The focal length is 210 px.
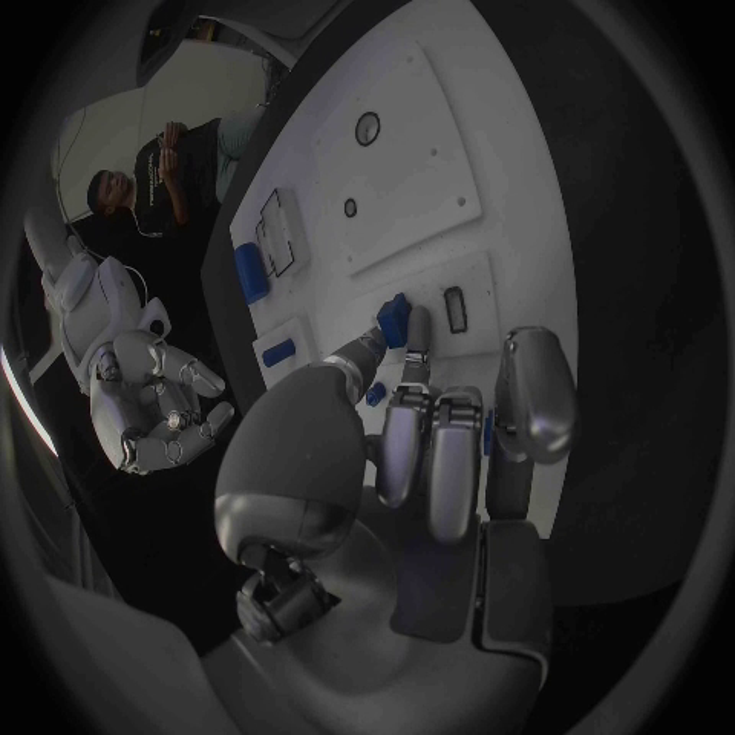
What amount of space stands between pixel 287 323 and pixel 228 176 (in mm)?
948

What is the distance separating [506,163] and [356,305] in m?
0.14

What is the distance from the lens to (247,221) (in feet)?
0.77

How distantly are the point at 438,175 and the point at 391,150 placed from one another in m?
0.04

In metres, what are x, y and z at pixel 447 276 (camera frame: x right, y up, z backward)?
(0.048, 0.046, -0.120)

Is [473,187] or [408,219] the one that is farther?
[408,219]

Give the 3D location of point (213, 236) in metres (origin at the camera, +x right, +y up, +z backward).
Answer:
(-0.339, 0.227, -0.335)

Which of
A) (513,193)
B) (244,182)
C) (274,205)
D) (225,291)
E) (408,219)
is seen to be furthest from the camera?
(225,291)

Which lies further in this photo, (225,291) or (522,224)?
(225,291)

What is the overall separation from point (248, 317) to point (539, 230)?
388mm

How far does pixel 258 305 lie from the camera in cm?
27.6

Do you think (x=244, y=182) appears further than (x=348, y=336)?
Yes

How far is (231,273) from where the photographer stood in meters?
0.32

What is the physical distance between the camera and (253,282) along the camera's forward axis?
224mm

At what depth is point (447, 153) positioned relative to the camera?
0.09 m

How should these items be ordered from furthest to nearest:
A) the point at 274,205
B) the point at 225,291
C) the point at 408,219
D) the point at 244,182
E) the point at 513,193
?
1. the point at 225,291
2. the point at 244,182
3. the point at 274,205
4. the point at 408,219
5. the point at 513,193

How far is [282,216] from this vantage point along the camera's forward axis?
6.64 inches

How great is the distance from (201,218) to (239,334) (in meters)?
0.87

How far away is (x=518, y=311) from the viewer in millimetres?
108

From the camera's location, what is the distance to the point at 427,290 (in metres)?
0.13

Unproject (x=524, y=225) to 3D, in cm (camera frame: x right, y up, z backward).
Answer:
(9.0, 6.7, -9.0)

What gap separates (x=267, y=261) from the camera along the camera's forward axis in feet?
0.70

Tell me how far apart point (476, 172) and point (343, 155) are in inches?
3.89
